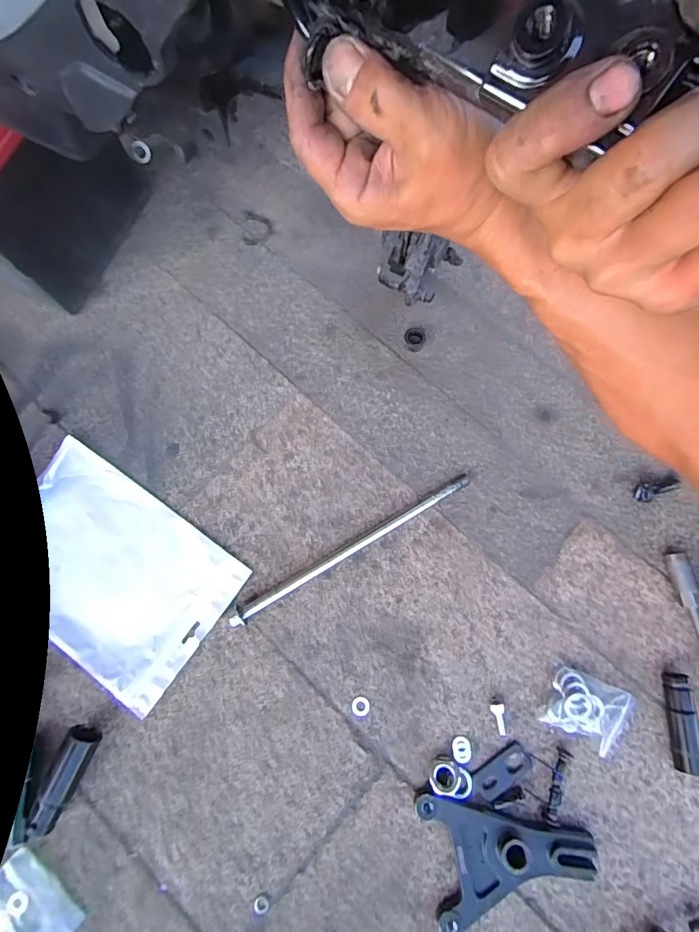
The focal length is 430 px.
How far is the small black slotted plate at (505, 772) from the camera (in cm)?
38.4
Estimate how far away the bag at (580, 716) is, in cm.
38.7
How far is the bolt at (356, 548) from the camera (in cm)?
42.1
